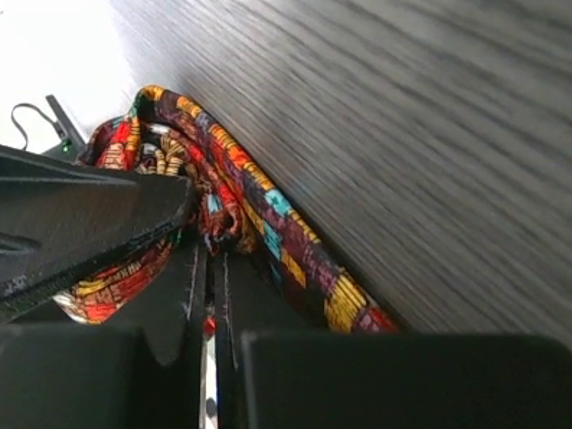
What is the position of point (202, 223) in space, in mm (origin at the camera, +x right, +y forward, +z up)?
(-19, 126, -2)

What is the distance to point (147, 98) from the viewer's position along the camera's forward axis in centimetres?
14.0

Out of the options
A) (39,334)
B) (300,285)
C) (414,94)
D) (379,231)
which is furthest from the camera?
(300,285)

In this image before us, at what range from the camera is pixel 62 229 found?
12.0 centimetres

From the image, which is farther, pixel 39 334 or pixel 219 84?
pixel 219 84

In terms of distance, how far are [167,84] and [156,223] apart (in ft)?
0.142

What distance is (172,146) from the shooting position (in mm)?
135

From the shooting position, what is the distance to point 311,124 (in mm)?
84

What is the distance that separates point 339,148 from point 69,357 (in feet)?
0.170

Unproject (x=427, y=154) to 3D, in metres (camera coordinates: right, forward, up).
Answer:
(0.015, 0.063, 0.007)

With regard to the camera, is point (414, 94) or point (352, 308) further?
point (352, 308)

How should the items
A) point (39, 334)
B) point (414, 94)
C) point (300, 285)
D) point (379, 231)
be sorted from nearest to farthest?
1. point (39, 334)
2. point (414, 94)
3. point (379, 231)
4. point (300, 285)

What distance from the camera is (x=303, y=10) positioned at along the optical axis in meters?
0.068

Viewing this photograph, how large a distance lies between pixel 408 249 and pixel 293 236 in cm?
2.8

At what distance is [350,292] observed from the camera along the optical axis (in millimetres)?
93

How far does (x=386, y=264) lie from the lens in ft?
0.289

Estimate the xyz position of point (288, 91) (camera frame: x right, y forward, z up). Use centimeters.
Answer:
(0.0, 8.4, 1.9)

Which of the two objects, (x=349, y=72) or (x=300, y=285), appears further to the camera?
(x=300, y=285)

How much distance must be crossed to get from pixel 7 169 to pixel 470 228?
0.112 meters

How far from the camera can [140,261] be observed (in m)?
0.123

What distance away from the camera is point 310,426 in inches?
1.47

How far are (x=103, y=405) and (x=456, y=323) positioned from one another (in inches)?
2.12

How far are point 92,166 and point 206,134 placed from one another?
36 mm
